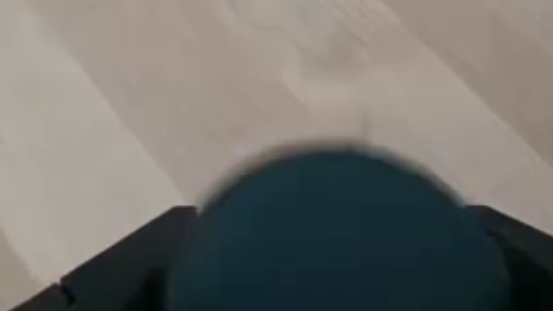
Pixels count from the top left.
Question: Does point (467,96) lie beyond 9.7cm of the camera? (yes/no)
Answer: yes

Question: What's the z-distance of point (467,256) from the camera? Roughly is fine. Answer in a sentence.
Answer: The depth of point (467,256) is 8cm.

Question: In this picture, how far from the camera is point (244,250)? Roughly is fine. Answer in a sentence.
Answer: Point (244,250) appears at a camera distance of 8cm.

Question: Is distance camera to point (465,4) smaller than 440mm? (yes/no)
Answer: yes

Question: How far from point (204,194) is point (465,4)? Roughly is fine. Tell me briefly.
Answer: Straight-line distance, point (465,4) to point (204,194): 11cm.

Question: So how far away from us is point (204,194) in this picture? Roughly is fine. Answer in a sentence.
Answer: Relative to the camera, point (204,194) sits at a depth of 19cm.

